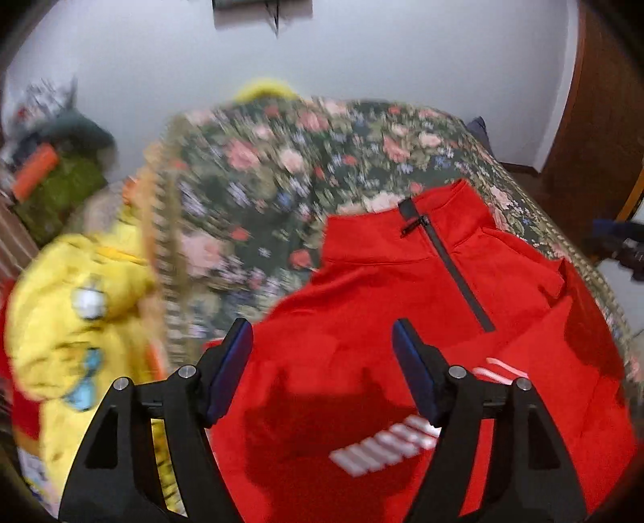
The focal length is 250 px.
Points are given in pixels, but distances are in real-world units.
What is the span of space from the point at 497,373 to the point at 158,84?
4.464ft

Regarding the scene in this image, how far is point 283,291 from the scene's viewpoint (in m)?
0.295

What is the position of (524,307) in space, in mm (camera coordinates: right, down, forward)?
(191, 46, 173)

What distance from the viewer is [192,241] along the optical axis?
25.1 centimetres

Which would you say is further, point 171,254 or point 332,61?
point 332,61

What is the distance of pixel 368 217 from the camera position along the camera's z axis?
0.277 m

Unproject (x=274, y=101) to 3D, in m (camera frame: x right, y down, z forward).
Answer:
(-0.085, -0.280, 0.370)

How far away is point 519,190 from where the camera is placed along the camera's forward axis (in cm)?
36.6

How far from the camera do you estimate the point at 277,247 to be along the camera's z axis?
0.995 feet

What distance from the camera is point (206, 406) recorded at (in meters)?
0.062

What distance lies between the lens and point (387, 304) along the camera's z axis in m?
0.241

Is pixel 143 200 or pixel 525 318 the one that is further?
pixel 143 200

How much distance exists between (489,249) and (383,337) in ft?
0.496

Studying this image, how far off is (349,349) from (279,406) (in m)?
0.091

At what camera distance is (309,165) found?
1.059ft

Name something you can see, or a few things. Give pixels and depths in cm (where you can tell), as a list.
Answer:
- floral bedspread (281, 181): 30.4 cm
- dark zip (459, 277): 21.7 cm
- yellow duck-print blanket (81, 305)

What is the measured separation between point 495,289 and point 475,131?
4.112 ft

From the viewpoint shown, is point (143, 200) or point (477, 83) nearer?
point (143, 200)
